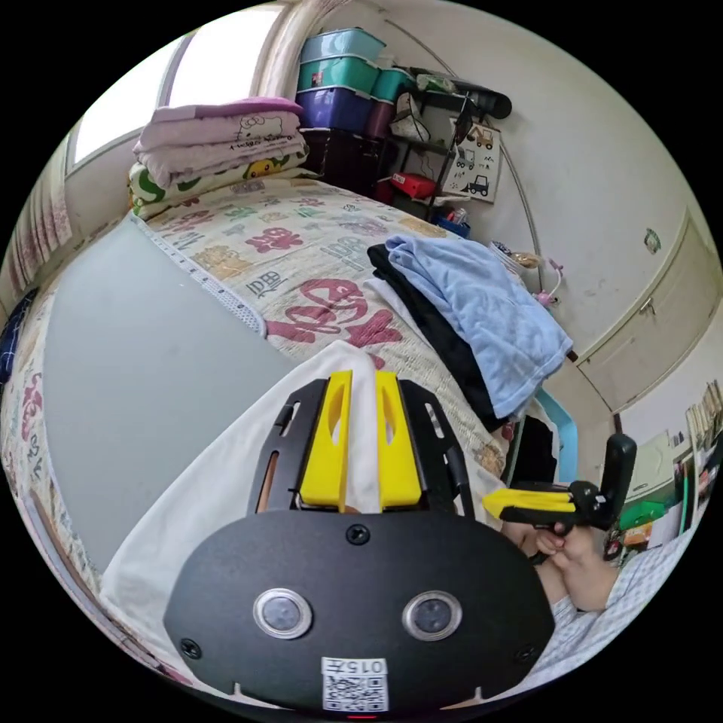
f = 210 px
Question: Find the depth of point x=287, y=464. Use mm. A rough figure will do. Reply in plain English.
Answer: Close to 69 mm.

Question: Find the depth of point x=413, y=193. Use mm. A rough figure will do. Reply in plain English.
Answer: Close to 1316 mm.

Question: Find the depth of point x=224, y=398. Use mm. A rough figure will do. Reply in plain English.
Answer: Close to 246 mm.

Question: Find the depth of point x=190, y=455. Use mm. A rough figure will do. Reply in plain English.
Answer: Close to 196 mm.

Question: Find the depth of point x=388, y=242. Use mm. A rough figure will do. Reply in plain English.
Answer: Close to 404 mm.

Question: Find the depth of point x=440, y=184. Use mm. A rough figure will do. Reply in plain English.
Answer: Close to 1283 mm.

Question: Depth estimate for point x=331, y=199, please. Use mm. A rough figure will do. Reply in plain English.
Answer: Roughly 799 mm from the viewpoint.

